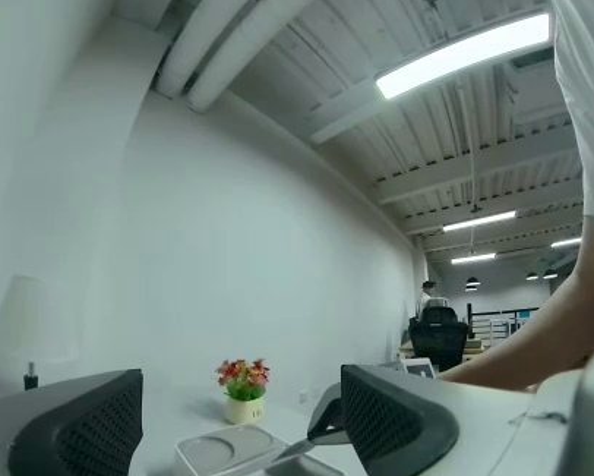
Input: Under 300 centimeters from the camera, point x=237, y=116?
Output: Yes.
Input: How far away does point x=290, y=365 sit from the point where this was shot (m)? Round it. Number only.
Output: 1.55
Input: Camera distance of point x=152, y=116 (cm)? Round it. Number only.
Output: 106
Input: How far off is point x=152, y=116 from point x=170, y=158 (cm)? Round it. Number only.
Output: 31
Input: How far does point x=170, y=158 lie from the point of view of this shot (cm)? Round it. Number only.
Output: 111
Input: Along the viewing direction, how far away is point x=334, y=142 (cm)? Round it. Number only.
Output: 268
